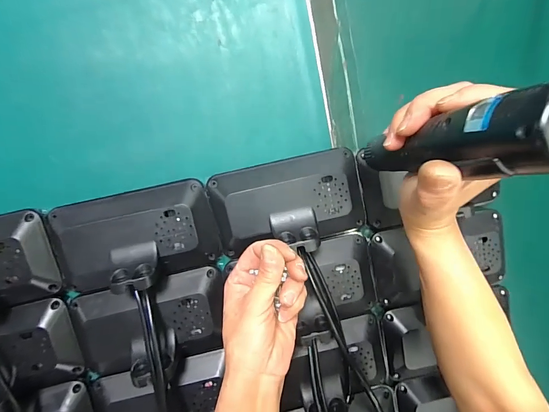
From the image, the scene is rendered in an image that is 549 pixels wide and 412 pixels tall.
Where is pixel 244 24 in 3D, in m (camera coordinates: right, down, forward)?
(-0.031, -0.188, 0.351)

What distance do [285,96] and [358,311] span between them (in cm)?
25.3

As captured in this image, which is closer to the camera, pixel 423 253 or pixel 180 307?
pixel 423 253

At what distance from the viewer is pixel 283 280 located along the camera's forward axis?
0.943 feet

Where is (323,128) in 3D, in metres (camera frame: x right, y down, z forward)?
(0.055, -0.086, 0.369)

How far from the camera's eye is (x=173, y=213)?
1.126ft

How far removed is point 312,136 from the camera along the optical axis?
1.212 feet

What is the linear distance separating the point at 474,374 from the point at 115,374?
14.40 inches

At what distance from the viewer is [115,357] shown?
0.386m

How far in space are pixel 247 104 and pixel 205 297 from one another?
0.209 m

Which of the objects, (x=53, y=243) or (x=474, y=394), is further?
(x=53, y=243)

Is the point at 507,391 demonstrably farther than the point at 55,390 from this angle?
No

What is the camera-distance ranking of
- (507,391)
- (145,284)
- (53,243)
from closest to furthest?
(507,391) → (145,284) → (53,243)

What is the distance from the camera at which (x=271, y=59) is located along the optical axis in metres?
0.358

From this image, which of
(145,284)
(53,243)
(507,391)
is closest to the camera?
(507,391)

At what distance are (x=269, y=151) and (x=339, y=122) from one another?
8.4cm

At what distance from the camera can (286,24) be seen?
352 mm

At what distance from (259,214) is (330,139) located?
0.116 metres

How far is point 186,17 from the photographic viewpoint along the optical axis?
1.139ft

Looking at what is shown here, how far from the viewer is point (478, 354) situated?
268 millimetres

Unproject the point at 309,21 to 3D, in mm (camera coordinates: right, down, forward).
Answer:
(37, -194, 352)

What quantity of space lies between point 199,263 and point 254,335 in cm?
12.6

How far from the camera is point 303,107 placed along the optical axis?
0.366 metres
